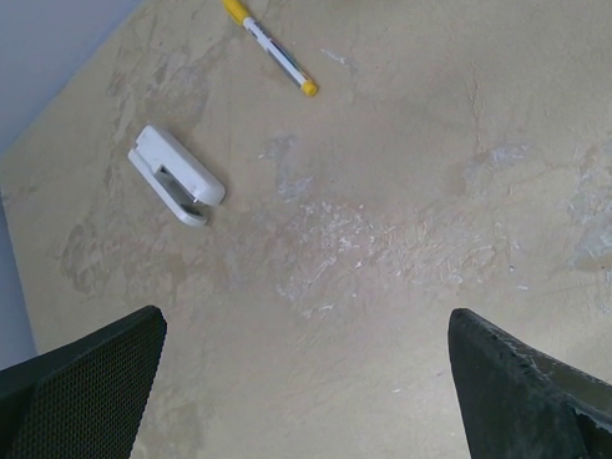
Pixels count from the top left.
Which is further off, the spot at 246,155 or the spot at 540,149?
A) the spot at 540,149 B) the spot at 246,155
B
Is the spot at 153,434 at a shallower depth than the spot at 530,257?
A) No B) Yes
A
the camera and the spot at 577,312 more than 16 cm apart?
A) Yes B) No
A
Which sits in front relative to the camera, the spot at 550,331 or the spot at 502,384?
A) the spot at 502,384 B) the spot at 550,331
A
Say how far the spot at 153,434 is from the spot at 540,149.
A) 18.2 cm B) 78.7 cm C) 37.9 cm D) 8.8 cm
C
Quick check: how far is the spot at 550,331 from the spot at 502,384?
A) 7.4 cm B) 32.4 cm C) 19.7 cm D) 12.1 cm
C
